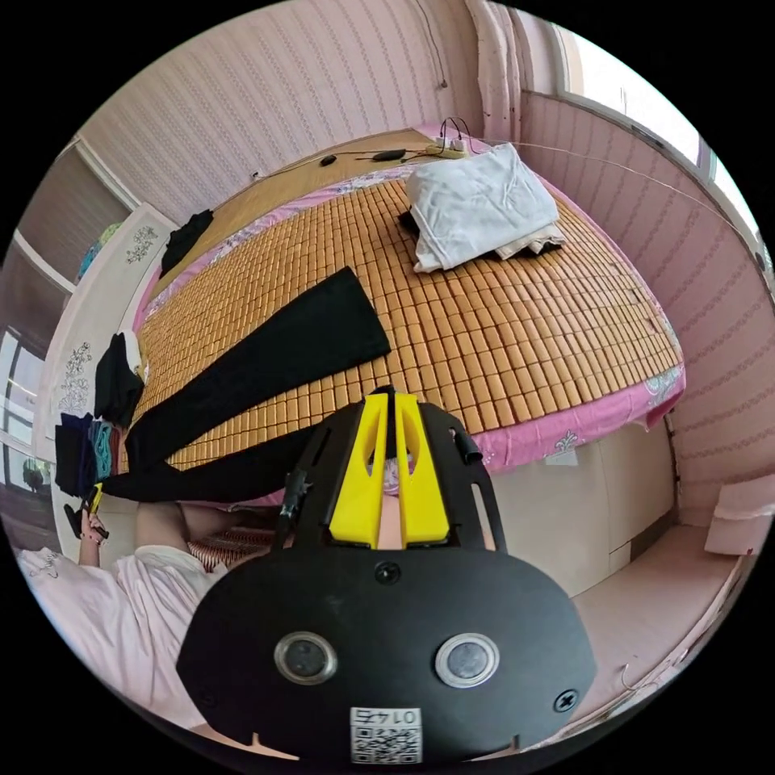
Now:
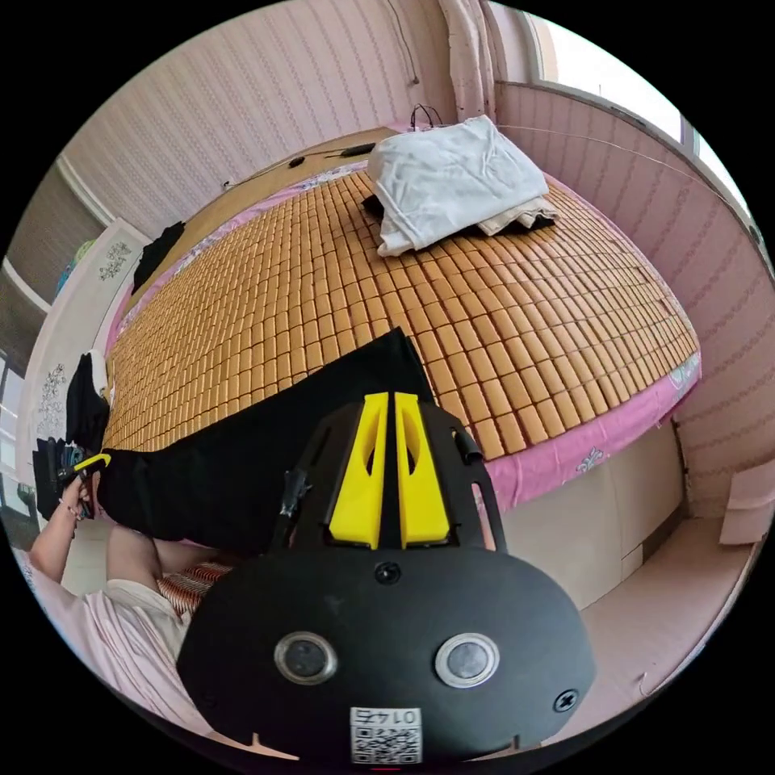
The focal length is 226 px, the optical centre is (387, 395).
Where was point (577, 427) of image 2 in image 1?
[555, 413]
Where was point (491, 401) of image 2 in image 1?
[492, 389]
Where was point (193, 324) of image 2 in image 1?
[241, 313]
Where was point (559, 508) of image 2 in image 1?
[553, 497]
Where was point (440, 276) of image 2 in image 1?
[461, 292]
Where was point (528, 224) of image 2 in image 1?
[536, 250]
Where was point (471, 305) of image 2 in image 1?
[483, 318]
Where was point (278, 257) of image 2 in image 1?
[323, 261]
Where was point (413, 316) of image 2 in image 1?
[439, 324]
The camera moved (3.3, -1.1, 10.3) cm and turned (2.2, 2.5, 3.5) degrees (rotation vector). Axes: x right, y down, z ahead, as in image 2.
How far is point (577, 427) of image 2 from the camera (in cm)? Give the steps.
Same point in image 1: (555, 413)
Lens distortion: too large to triangulate
Estimated depth ≈ 20.1 cm
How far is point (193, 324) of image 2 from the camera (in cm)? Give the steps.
Same point in image 1: (241, 313)
Lens distortion: too large to triangulate
Estimated depth ≈ 41.7 cm
